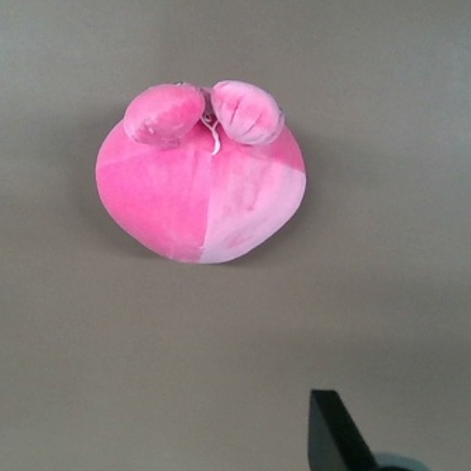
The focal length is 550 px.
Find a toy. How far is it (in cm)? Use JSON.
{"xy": [202, 174], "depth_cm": 41.2}
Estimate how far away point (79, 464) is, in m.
0.60
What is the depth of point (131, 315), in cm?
57.8
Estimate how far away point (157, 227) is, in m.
0.45
